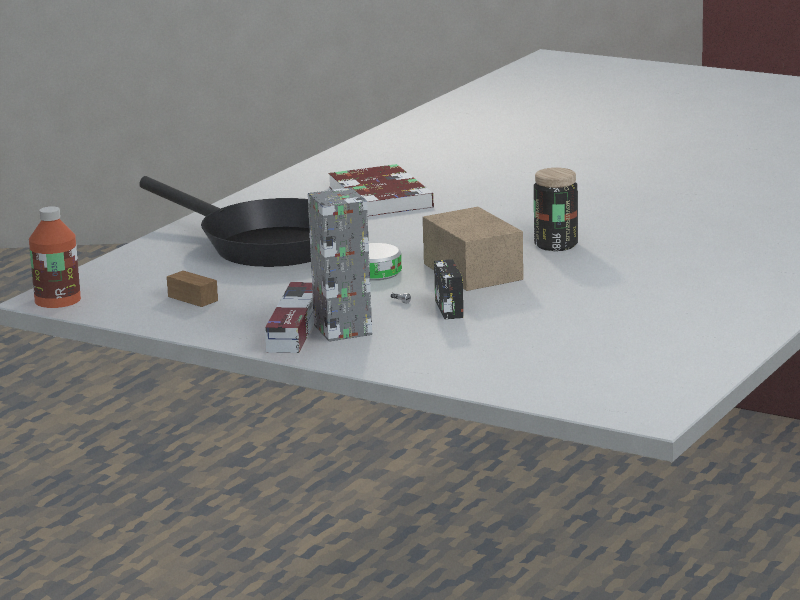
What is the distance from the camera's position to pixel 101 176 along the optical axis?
252.16 inches

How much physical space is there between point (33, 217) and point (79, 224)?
13.6 centimetres

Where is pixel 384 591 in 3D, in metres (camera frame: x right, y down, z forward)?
(-0.031, 0.580, 4.356)

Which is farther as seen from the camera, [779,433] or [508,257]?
[779,433]

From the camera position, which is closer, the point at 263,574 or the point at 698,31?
the point at 263,574

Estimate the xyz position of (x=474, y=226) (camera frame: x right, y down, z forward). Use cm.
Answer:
(11.3, -11.2, 333.1)

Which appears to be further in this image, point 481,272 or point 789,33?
point 789,33

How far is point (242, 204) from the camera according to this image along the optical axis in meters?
3.59

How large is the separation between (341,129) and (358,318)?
330.9 cm

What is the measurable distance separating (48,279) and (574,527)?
1681mm

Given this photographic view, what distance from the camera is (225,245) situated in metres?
3.42

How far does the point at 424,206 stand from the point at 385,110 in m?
2.71

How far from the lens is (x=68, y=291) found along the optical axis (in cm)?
328.1

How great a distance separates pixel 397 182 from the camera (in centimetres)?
373.9

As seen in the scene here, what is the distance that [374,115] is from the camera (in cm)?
637.0

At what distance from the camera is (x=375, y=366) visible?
9.900 ft

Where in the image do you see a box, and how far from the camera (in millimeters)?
(291,320), 3088 millimeters

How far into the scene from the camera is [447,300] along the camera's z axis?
3.17m
